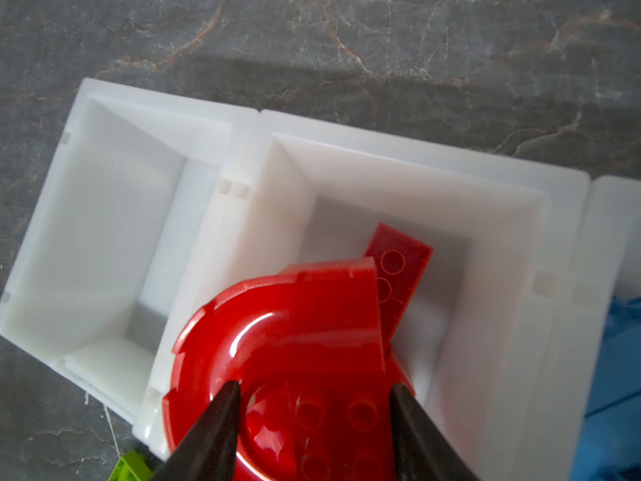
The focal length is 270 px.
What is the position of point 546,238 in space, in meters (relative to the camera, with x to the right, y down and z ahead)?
(0.069, -0.001, 0.084)

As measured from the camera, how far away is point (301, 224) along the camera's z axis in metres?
0.170

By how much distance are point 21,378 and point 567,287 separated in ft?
1.304

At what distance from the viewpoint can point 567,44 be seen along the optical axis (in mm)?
162

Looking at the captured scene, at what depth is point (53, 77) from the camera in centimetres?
29.1

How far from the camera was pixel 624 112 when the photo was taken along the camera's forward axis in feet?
0.492

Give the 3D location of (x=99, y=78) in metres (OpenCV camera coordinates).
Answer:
(-0.224, -0.154, 0.269)

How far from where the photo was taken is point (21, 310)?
0.480 ft

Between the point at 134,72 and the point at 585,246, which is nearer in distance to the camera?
the point at 585,246

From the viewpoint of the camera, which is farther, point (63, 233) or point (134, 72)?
point (134, 72)

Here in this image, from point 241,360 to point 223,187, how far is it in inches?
2.63

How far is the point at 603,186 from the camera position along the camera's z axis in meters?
0.081

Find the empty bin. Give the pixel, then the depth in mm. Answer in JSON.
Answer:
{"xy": [113, 217], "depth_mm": 179}

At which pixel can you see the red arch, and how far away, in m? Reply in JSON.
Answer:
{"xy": [280, 325], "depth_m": 0.086}

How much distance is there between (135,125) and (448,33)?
0.707ft

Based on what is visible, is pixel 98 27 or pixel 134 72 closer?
pixel 134 72

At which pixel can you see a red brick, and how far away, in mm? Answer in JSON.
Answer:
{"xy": [401, 257], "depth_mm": 145}

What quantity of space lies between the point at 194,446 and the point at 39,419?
284 millimetres

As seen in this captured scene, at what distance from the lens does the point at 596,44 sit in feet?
0.519

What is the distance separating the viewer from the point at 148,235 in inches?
8.16
